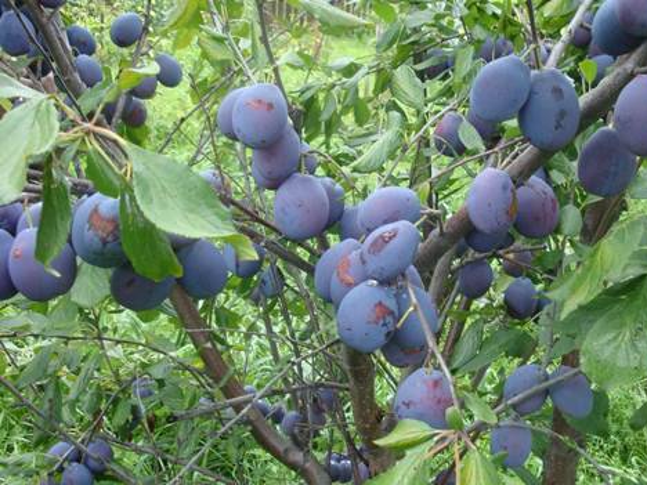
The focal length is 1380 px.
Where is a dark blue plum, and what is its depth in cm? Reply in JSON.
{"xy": [550, 111], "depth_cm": 78.2}
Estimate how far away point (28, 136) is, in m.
0.59
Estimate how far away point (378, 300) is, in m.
0.76
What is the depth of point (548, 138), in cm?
78.3
